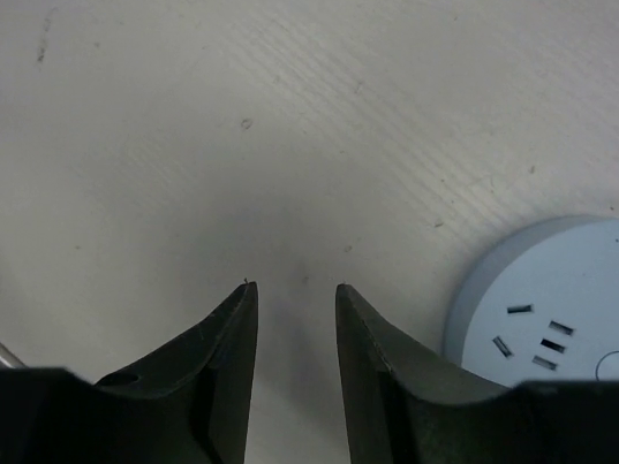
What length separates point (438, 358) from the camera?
0.285 ft

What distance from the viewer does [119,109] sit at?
7.42 inches

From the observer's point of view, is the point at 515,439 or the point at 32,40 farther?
the point at 32,40

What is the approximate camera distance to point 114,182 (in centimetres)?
19.0

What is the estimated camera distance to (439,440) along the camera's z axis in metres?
0.051

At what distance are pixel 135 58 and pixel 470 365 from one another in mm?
175

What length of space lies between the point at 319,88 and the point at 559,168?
3.78 inches

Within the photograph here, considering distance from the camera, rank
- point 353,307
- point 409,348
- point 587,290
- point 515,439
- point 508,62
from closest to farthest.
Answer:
point 515,439, point 409,348, point 353,307, point 587,290, point 508,62

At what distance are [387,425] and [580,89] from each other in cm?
15.8

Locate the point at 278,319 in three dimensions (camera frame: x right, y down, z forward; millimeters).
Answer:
(-13, 36, 185)

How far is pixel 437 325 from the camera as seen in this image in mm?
178

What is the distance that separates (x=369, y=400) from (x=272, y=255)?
0.107 meters

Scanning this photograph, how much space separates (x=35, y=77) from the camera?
192mm

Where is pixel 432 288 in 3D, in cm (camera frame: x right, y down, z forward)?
(4.8, 2.2, 17.8)

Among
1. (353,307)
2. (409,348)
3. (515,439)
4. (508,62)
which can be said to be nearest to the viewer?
(515,439)

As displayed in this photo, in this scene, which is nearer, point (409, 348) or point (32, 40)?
point (409, 348)

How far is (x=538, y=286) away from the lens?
5.75 inches

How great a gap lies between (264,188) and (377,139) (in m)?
0.048

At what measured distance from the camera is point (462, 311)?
0.162 meters

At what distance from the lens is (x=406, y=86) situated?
17.6 cm

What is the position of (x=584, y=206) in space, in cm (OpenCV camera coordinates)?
(10.3, -0.9, 17.1)

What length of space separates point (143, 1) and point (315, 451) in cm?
19.9

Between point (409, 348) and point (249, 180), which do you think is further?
point (249, 180)
